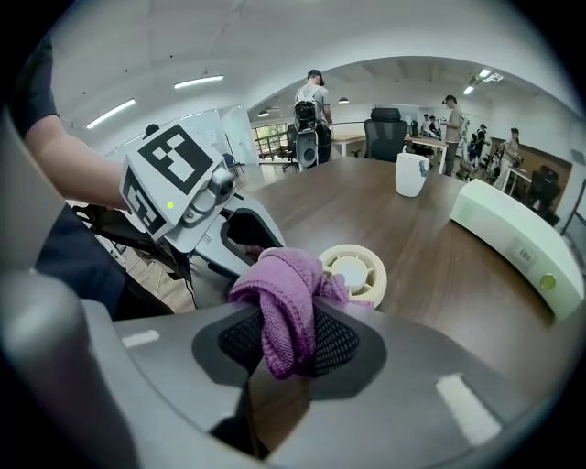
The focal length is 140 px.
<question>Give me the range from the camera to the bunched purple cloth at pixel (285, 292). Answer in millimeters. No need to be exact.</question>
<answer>About 80 mm</answer>
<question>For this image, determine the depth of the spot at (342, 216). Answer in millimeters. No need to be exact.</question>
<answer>About 260 mm</answer>
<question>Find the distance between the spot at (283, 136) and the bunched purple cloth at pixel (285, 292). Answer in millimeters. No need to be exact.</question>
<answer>About 5246 mm</answer>
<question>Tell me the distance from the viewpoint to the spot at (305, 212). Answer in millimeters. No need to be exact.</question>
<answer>About 298 mm</answer>
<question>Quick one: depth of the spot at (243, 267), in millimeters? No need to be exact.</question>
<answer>About 136 mm</answer>
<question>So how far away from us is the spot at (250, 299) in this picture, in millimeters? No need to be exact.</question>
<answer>About 90 mm</answer>
